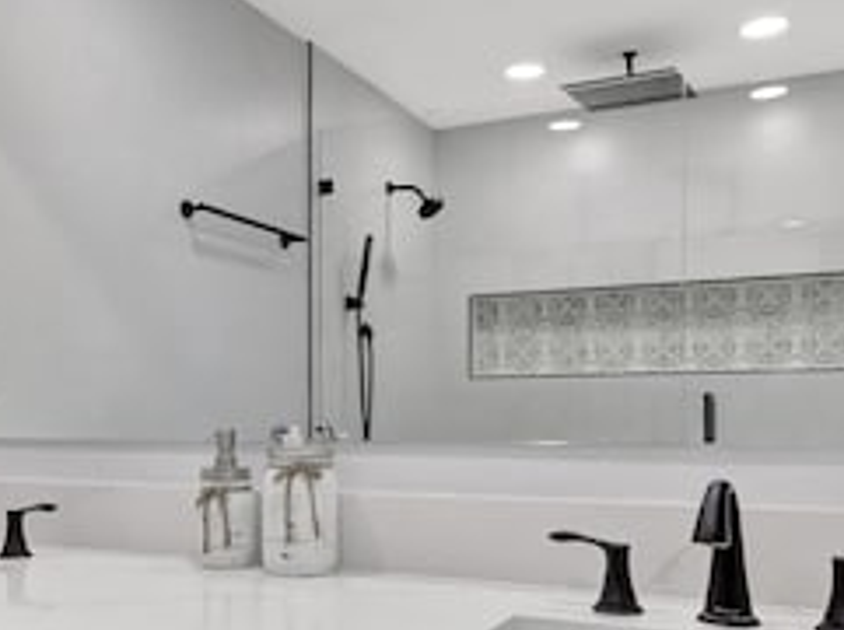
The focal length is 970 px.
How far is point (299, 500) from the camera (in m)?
1.25
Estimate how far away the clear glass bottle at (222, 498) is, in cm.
131.9
